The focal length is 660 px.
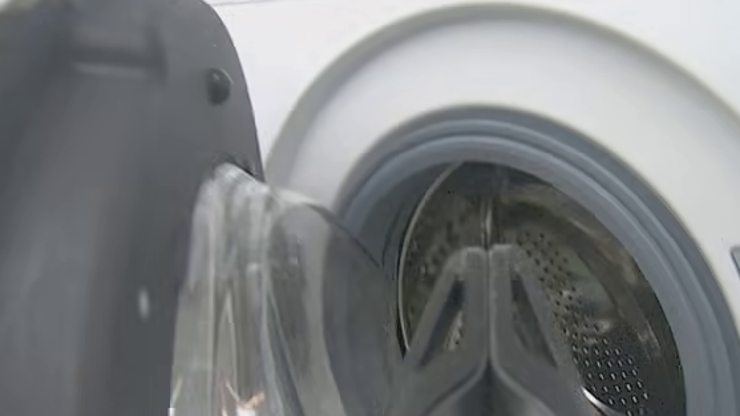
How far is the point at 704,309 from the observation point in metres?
0.304

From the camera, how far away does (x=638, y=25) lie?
0.274 m

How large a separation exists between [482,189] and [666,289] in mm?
137

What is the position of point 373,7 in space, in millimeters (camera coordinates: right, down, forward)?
(2, -121, 388)

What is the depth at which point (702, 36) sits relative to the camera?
0.256 m

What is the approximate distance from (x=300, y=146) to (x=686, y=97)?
0.906 ft

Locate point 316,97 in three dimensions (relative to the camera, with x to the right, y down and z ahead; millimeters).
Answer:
(-36, -75, 449)

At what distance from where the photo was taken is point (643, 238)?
1.039ft

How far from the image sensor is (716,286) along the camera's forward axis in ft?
0.980

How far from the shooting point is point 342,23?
41.0cm

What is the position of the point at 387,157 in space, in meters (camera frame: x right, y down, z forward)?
(0.011, -0.033, 0.427)

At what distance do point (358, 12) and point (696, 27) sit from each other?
0.683ft

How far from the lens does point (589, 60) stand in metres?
0.313

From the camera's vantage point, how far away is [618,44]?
29.7 centimetres

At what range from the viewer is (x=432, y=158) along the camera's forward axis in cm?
40.0

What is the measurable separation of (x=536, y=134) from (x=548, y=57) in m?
0.042
